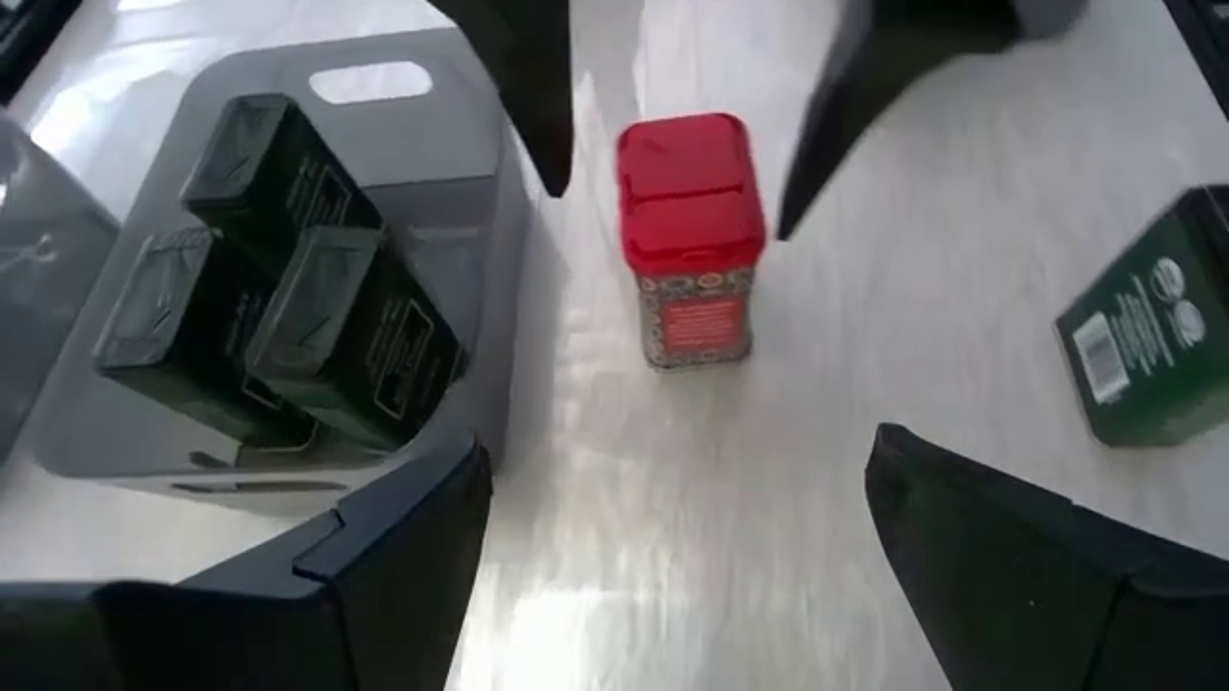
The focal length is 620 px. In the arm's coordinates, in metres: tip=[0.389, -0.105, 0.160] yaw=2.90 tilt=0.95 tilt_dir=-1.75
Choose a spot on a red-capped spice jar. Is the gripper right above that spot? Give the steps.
Red-capped spice jar: pixel (688, 192)
Going straight down, the gripper lands at: (685, 626)
Gap right in the image ~ 0.008 m
Gap up in the image ~ 0.108 m
Image right, in the arm's axes = (cos(yaw), sin(yaw)) = (cos(2.90), sin(2.90)) = (-0.971, 0.239)
Image up, in the arm's axes = (-sin(yaw), cos(yaw)) = (-0.239, -0.971)
Move = gap right * image right + gap up * image up = 0.008 * (-0.971, 0.239) + 0.108 * (-0.239, -0.971) = (-0.034, -0.103) m
Goal = tip + move = (0.389, -0.105) + (-0.034, -0.103) = (0.355, -0.208) m
Distance to move = sqrt((-0.034)**2 + (-0.103)**2) = 0.108 m
Lined up (within 0.02 m)? 0.108 >= 0.02, so no
